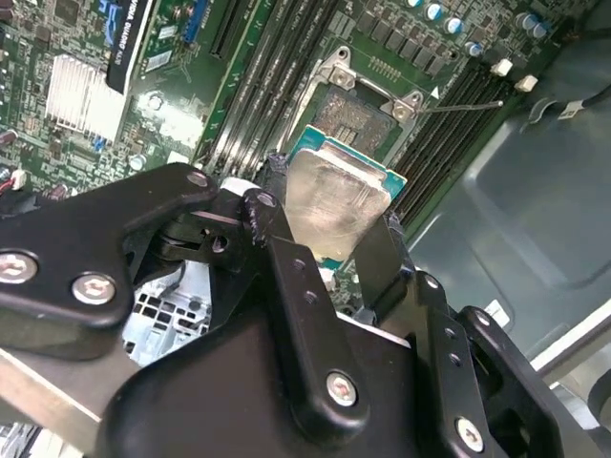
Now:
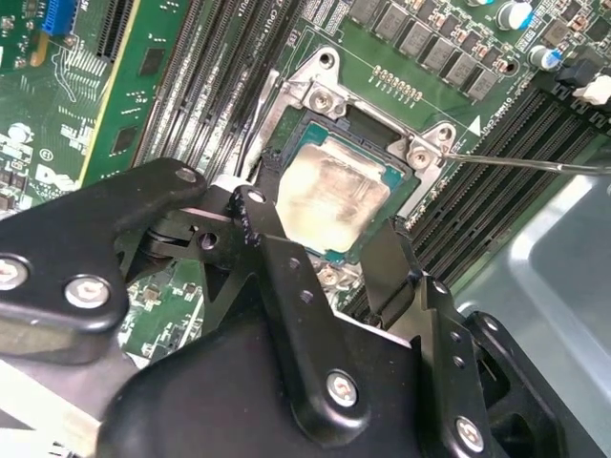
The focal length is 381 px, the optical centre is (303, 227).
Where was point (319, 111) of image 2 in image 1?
[338, 84]
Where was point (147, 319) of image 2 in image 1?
hidden
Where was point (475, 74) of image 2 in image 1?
[431, 60]
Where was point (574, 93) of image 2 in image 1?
[490, 70]
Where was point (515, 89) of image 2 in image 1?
[457, 68]
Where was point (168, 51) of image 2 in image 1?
[252, 50]
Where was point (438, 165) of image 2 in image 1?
[413, 118]
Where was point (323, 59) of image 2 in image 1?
[340, 53]
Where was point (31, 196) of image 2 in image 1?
[155, 144]
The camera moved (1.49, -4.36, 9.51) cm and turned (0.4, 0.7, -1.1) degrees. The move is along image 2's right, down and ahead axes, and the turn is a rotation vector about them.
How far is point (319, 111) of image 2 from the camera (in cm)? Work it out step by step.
Match in image 1: (338, 84)
Lens distortion: small
Without the rotation = (338, 84) rotated by (-0.4, -0.7, 1.1) degrees = (336, 88)
Shift in y = 88 - 111 = -23 px
Pixels from centre = 88 - 227 = -139 px
Depth = (focal length * move down - pixels from centre * move ahead) / shift = (381 * (-4.36) - (-139) * 9.51) / (-23) = (-1661.16 - (-1321.89)) / (-23) = -339.27 / (-23) = 14.8 cm
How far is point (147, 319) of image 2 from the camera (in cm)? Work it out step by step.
Match in image 1: hidden, so can't triangulate
Depth ≈ 20.4 cm
